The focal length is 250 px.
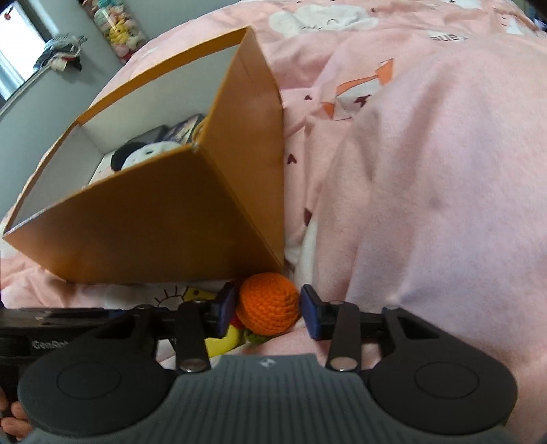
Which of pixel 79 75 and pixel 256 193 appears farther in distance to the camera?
pixel 79 75

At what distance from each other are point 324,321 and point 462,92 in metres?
0.110

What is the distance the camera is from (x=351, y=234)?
0.428 feet

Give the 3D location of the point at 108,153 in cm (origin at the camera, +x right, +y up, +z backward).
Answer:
(-25.8, 12.3, -34.0)

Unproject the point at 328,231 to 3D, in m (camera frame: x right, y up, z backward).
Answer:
(0.032, -0.001, -0.137)

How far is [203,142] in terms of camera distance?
0.092 m

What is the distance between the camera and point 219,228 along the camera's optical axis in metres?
0.131

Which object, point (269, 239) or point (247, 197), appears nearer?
point (247, 197)

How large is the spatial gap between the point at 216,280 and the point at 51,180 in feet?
0.924

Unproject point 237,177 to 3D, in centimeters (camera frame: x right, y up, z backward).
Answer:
(-1.5, 2.5, -11.8)

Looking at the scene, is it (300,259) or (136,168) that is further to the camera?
(300,259)

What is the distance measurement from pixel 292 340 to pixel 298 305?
0.020 metres

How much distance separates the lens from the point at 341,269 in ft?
0.441

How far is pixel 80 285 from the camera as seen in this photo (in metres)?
0.244

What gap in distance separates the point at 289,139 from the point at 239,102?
0.125 metres

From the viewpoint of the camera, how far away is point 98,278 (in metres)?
0.219

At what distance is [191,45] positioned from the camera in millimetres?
360

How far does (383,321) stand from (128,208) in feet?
0.412

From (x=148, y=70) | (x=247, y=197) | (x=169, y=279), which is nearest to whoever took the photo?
(x=247, y=197)

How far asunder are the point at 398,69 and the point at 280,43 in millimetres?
177

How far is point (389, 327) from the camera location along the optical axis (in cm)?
7.2

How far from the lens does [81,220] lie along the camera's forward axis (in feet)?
0.417

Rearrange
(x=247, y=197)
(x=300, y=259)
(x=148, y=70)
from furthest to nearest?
(x=148, y=70) → (x=300, y=259) → (x=247, y=197)
